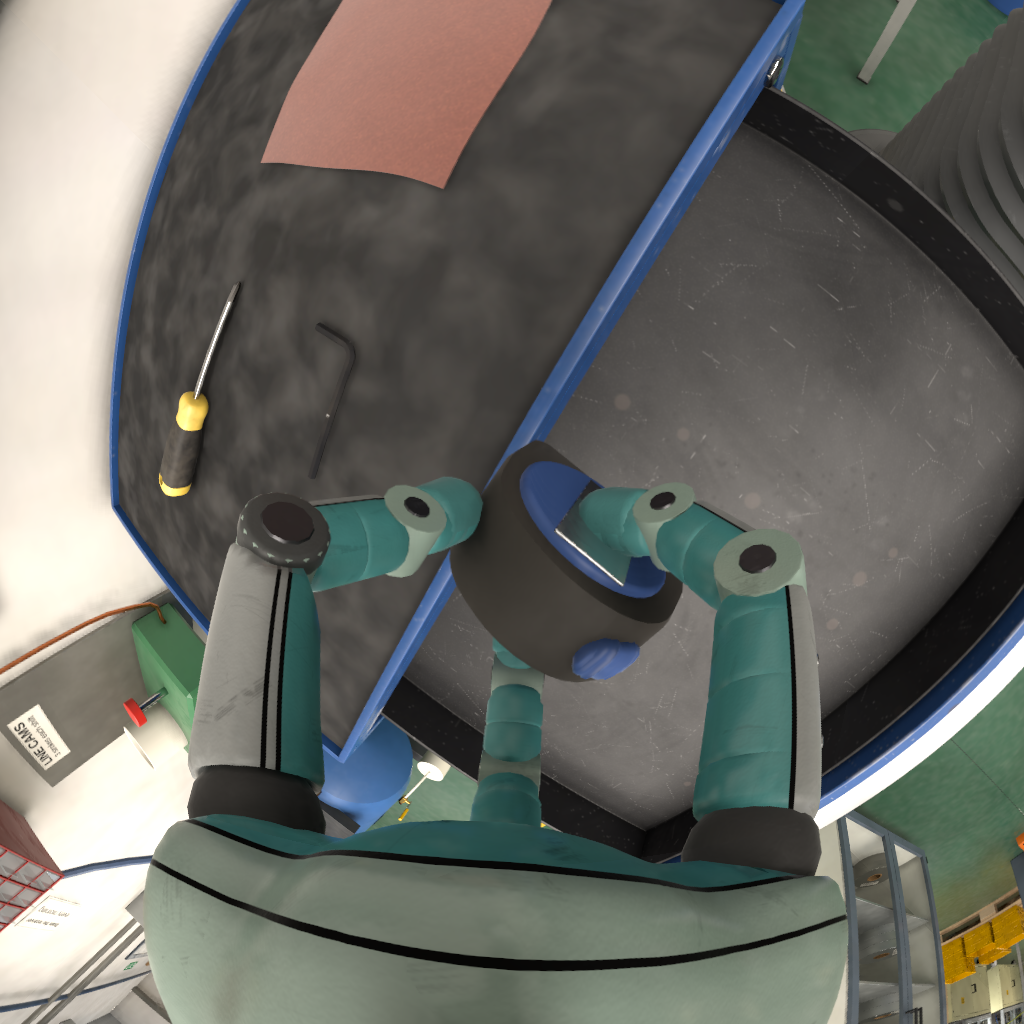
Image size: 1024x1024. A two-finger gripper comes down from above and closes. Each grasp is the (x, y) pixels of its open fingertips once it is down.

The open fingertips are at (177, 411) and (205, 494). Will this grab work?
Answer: Yes

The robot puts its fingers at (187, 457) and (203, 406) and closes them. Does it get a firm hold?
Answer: No

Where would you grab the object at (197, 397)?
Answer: [[192, 380], [216, 409]]

